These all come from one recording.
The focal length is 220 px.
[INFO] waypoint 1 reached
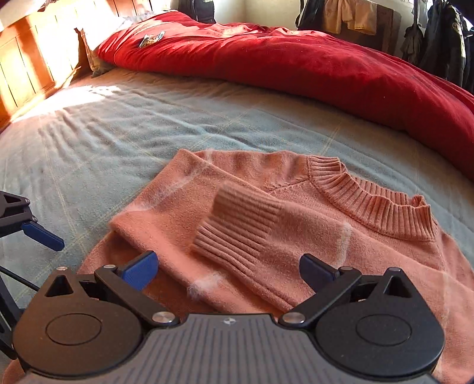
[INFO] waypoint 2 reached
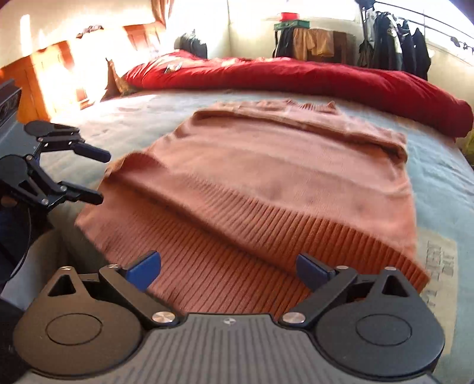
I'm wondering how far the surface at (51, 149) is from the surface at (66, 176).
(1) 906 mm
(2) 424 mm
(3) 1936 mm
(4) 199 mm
4
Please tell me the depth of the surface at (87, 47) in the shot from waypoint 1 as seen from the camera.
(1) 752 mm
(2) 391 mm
1
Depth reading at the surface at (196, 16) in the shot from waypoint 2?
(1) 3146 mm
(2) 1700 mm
2
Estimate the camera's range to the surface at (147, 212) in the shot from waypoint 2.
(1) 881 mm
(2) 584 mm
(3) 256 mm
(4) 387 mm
3
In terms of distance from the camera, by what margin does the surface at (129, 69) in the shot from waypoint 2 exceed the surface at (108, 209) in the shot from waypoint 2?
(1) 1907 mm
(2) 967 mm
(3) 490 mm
2
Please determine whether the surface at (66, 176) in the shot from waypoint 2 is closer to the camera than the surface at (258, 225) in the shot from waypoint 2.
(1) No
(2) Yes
1
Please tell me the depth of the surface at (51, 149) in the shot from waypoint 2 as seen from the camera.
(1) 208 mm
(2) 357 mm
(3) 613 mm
1
